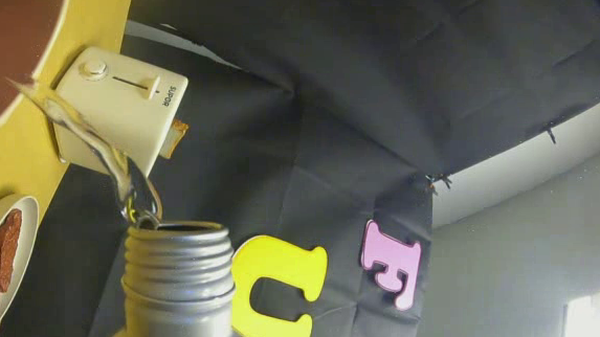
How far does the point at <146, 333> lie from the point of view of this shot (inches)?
2.8 in.
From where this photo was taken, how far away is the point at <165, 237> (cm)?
7.5 cm.
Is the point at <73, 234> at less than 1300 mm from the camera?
Yes.
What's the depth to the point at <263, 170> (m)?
0.920 m.
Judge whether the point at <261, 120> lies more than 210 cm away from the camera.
No.
